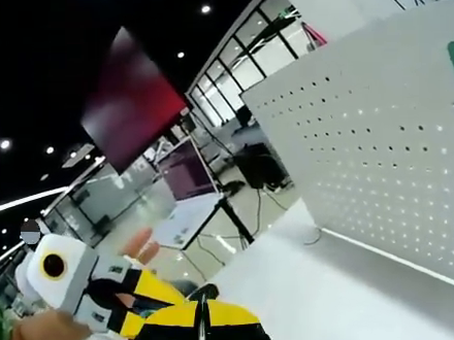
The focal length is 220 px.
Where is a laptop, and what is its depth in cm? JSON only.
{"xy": [182, 166], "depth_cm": 87.7}
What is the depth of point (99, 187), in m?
5.637
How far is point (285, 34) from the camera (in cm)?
268.9
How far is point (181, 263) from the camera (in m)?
2.639
